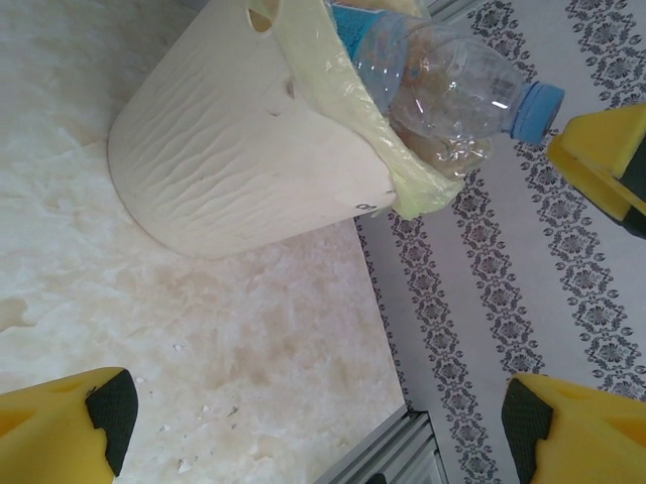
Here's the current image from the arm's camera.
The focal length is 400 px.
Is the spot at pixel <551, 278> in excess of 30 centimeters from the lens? yes
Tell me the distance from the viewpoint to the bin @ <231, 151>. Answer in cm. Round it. roughly 31 centimeters
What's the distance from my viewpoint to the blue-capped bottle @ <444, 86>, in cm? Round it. roughly 24 centimeters
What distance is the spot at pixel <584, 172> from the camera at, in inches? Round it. roughly 9 inches
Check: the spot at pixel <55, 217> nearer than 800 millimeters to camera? yes
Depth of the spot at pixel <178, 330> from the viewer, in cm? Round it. roughly 43 centimeters
